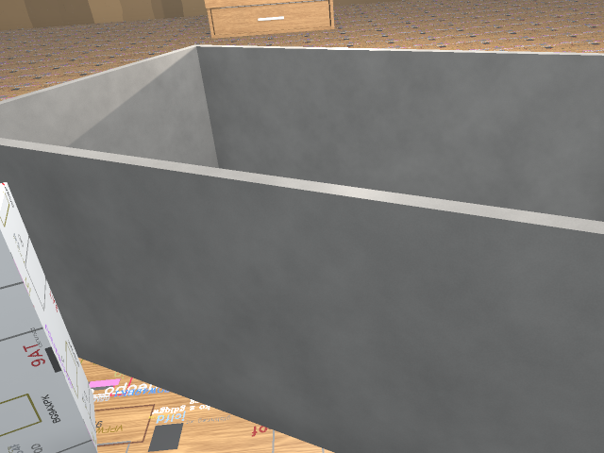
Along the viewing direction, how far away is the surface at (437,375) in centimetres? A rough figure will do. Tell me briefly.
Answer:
30 centimetres, roughly.
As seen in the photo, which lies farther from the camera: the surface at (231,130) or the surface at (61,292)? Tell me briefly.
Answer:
The farther one is the surface at (231,130).
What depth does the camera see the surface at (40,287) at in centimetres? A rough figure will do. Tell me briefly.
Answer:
Roughly 38 centimetres from the viewpoint.
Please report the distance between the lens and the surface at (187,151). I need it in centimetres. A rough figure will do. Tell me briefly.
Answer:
77 centimetres from the camera.
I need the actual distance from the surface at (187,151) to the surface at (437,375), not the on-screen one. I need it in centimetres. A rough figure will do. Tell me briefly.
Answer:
Somewhere around 57 centimetres.
